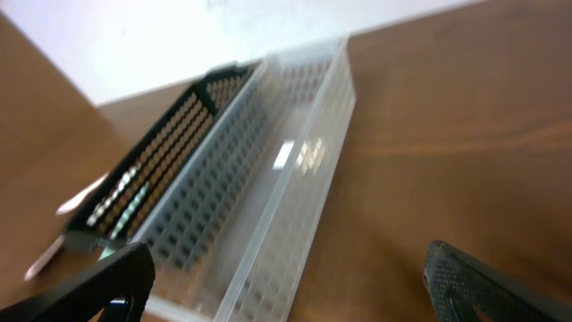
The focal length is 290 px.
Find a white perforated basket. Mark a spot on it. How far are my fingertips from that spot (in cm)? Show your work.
Where the fingertips would meet: pixel (282, 266), depth ≈ 9.5 cm
White perforated basket: pixel (227, 231), depth ≈ 31.2 cm
Forward = object depth - fingertip depth = 31.2 - 9.5 = 21.7 cm
Right of the fingertips ≈ -6.0 cm
Down from the fingertips ≈ 4.2 cm
Distance = √(forward² + right² + down²) = √(21.7² + (-6.0)² + 4.2²) = 22.9 cm
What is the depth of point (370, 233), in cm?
25.1
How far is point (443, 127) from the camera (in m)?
0.304
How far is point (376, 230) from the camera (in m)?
0.251
